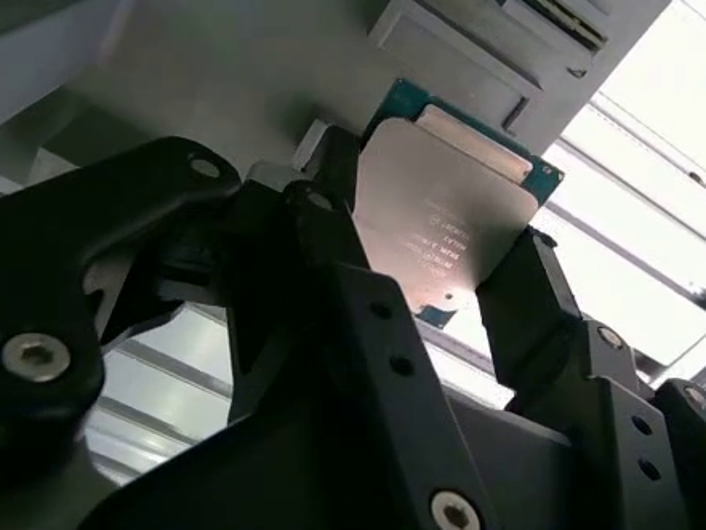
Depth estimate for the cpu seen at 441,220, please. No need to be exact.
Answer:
14 centimetres
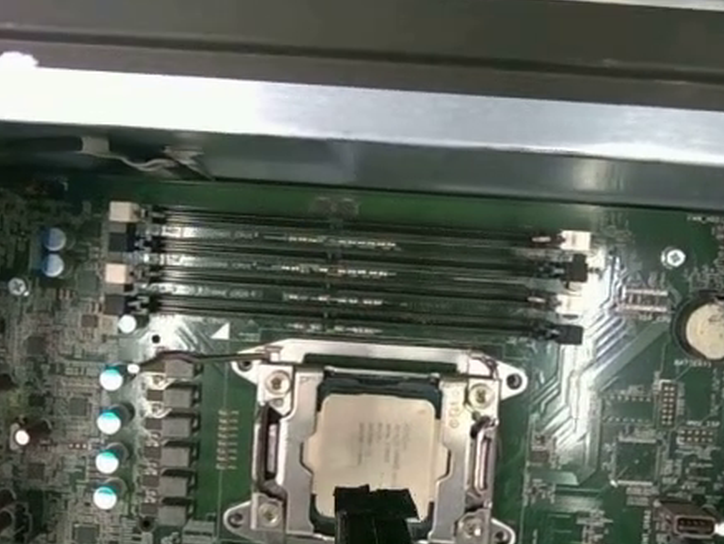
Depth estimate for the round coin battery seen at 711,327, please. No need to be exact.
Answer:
23 centimetres
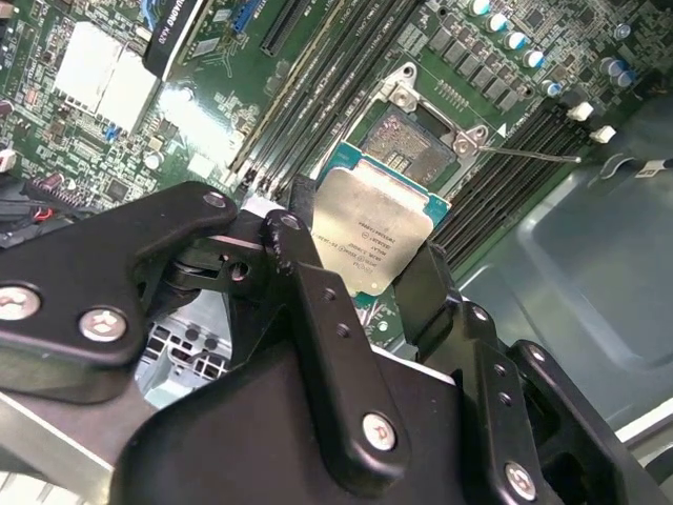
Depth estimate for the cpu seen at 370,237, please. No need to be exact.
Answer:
15 centimetres
